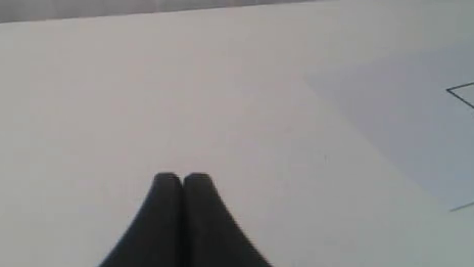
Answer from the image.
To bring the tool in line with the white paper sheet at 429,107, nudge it right.
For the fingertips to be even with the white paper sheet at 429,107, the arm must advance 32.5 centimeters.
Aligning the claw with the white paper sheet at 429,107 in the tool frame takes 23.2 centimeters right and 12.0 centimeters down.
